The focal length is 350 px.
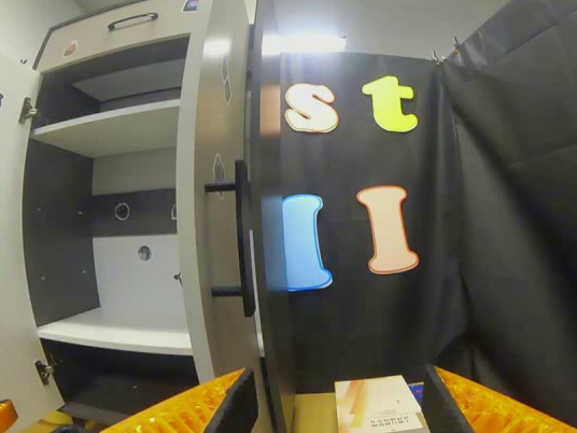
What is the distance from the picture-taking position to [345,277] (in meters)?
1.022

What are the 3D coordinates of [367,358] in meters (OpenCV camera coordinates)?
(0.241, 0.513, 0.984)

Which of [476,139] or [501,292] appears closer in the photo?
[501,292]

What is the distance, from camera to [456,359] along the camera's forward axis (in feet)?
3.233

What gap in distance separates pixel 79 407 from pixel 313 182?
0.985 meters

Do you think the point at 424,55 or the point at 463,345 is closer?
the point at 463,345

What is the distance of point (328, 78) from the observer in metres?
1.214

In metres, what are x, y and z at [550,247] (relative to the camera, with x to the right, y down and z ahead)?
(0.662, 0.086, 0.684)

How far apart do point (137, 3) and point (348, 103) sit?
33.39 inches

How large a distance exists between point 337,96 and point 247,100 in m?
0.770

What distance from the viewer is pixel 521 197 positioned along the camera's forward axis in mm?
799

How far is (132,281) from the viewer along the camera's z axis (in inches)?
32.32

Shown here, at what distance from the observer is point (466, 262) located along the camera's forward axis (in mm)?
1025

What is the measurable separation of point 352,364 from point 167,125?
3.019 feet

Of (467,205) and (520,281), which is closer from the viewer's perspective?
(520,281)

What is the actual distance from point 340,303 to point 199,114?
86.0 cm

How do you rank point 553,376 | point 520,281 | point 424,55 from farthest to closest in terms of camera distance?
point 424,55
point 520,281
point 553,376

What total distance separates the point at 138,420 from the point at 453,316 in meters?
1.141

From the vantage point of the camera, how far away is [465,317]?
0.996 metres

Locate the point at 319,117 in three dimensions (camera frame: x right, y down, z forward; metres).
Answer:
(0.100, -0.393, 1.157)

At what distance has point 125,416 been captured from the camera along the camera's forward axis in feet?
1.775

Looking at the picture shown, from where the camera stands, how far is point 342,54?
1261mm

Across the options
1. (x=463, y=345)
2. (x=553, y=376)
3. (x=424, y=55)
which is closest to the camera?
(x=553, y=376)
